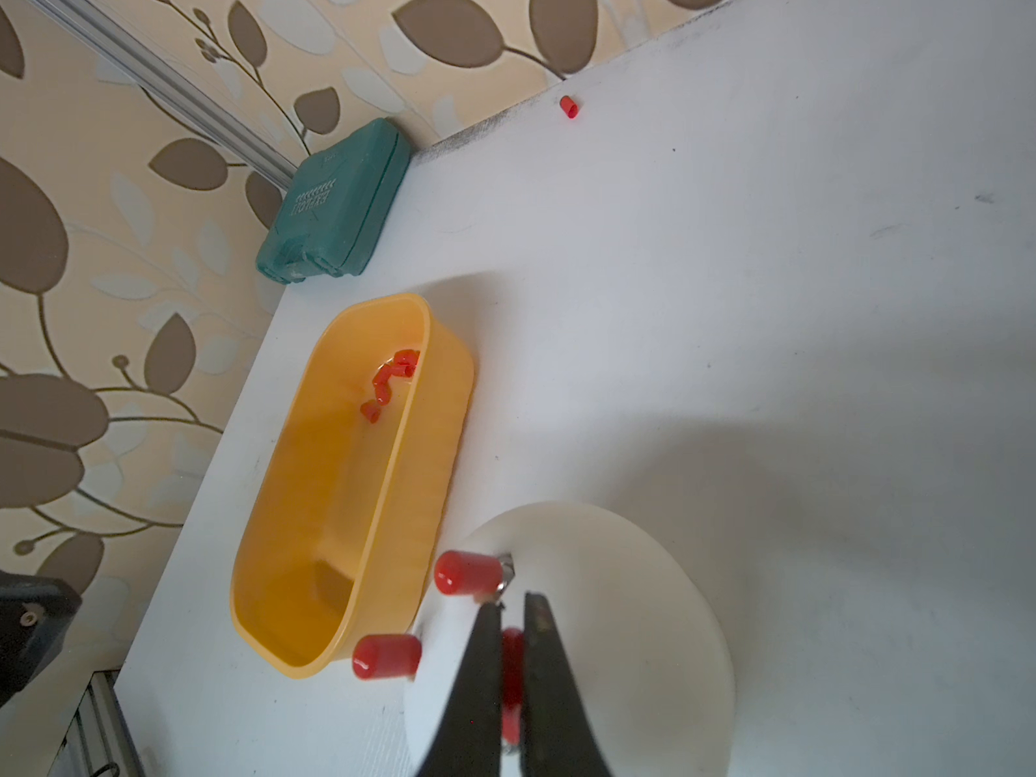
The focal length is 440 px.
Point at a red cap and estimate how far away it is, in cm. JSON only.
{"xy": [388, 653], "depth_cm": 13.8}
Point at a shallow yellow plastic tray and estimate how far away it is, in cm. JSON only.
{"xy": [336, 547], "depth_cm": 38.3}
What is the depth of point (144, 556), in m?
0.631
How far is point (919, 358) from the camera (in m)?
0.187
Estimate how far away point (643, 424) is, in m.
0.252
